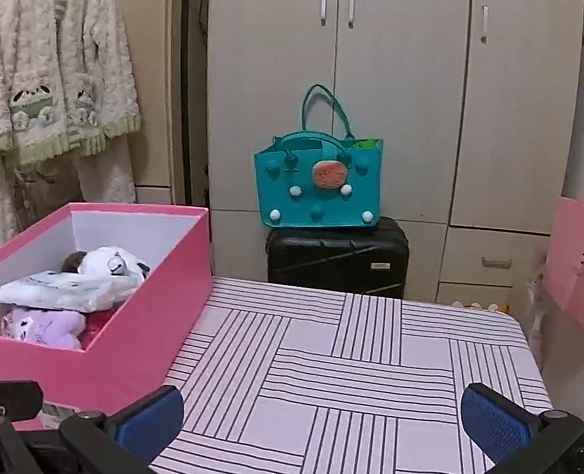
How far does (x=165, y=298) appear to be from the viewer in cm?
38.9

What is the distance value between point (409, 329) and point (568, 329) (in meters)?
0.80

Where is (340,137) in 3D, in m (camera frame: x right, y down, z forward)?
(0.131, -0.278, 1.192)

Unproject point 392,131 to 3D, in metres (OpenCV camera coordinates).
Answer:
(0.271, -0.295, 1.168)

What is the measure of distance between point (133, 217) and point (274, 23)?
809 millimetres

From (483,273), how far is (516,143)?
42.1cm

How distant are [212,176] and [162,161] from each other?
0.797 feet

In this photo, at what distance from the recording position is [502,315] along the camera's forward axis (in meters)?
0.52

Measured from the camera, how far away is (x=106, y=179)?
1.34 metres

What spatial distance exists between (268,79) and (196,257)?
0.82 meters

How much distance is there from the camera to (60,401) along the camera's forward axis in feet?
0.90

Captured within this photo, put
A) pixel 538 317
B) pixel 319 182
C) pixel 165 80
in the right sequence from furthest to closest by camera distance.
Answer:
pixel 165 80 > pixel 538 317 > pixel 319 182

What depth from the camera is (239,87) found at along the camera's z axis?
46.20 inches

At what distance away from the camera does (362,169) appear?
1.04 metres

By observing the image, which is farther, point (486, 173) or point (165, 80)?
point (165, 80)

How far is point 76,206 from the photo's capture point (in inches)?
21.14

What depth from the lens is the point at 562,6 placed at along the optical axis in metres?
0.95

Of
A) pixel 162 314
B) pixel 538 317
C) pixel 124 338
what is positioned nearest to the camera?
pixel 124 338

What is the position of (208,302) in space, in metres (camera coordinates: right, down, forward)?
(-0.104, 0.079, 0.531)

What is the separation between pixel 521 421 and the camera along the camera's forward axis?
0.285ft

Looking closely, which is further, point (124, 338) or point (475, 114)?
point (475, 114)

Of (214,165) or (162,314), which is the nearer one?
(162,314)

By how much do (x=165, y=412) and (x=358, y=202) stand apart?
39.17 inches
